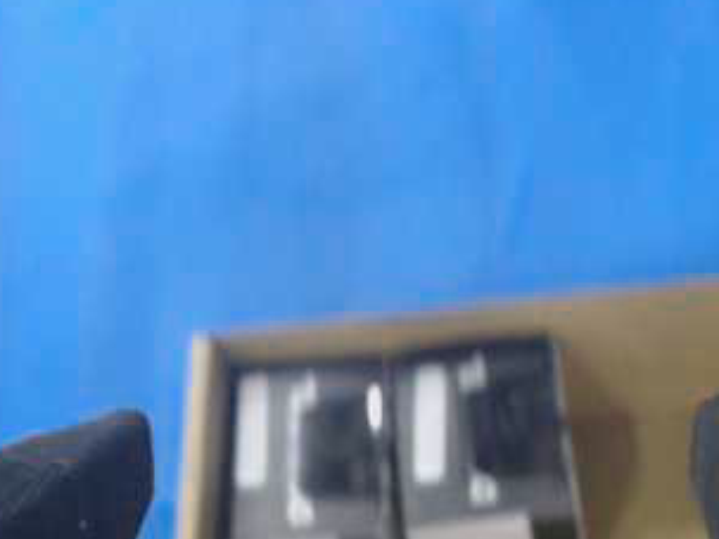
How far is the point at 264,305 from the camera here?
544 millimetres

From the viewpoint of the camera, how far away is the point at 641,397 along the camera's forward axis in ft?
1.571

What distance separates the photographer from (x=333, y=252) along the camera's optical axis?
1.807ft

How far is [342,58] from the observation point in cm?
60.4

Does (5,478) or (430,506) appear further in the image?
(430,506)

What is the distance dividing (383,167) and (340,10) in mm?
83

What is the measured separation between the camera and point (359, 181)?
0.567 metres

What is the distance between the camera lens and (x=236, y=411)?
18.11 inches

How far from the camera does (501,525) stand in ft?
1.383

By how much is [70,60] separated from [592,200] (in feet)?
0.751

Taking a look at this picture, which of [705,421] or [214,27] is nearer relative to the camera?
[705,421]

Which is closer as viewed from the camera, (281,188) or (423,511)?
(423,511)

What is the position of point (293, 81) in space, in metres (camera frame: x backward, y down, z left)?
(-0.603, -0.072, 0.026)

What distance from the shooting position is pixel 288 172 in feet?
1.895

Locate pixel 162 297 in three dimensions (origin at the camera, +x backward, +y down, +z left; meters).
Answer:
(-0.556, 0.010, 0.071)

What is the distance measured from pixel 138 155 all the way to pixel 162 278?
2.42 inches

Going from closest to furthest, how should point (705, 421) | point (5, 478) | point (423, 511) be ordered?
point (5, 478), point (705, 421), point (423, 511)

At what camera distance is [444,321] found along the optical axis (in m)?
0.453

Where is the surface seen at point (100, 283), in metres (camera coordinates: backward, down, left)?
(-0.566, 0.005, 0.094)

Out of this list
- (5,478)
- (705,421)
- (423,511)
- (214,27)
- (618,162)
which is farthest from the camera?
(214,27)

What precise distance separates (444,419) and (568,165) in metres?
0.142

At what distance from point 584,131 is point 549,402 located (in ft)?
0.488

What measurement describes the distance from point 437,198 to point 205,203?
0.289ft
